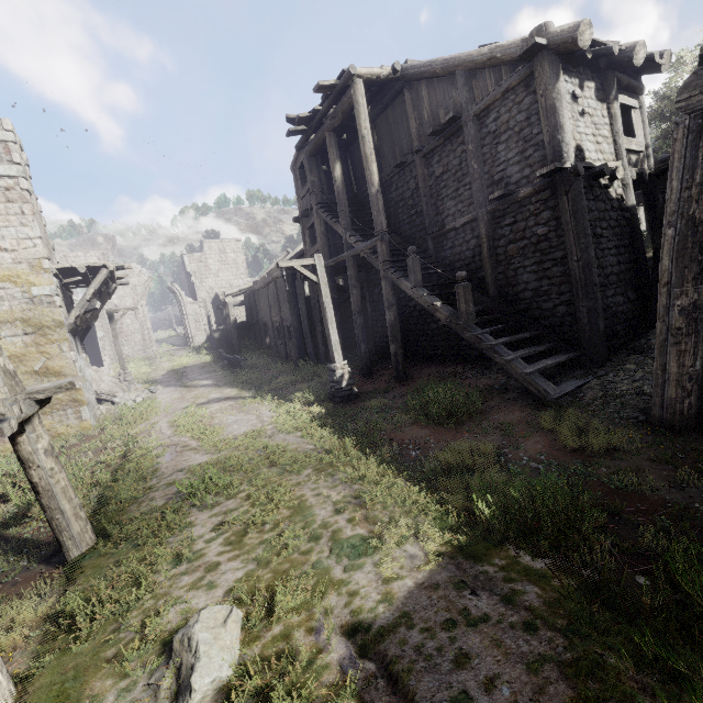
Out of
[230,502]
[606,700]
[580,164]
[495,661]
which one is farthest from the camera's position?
[580,164]

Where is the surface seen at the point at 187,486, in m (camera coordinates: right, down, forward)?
(-2.99, 2.45, 6.39)

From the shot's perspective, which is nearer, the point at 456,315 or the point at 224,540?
the point at 224,540

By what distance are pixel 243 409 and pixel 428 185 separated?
33.8 feet

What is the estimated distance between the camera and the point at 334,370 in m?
11.5

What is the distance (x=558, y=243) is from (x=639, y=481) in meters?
6.48

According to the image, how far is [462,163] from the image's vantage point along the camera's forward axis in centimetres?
1119

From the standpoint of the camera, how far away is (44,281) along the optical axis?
41.6 feet

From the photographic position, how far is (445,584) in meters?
3.43

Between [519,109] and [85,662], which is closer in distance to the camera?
[85,662]

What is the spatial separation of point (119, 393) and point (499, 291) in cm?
1790

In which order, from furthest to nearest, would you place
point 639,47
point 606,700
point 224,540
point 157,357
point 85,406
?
point 157,357 → point 85,406 → point 639,47 → point 224,540 → point 606,700

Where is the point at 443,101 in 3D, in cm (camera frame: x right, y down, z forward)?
(299, -814, 1145)

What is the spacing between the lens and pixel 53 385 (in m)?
5.35

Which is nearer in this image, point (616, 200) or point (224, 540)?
point (224, 540)

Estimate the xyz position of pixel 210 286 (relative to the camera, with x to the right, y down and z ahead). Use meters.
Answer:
(-15.38, -7.12, 38.31)

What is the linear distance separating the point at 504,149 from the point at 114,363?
115 ft

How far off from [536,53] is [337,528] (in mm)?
11262

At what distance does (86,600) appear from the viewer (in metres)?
4.32

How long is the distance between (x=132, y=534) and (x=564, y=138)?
1195 cm

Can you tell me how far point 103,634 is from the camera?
3.71 metres

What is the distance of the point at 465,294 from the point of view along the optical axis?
9.27 metres

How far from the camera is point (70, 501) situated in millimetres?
5445
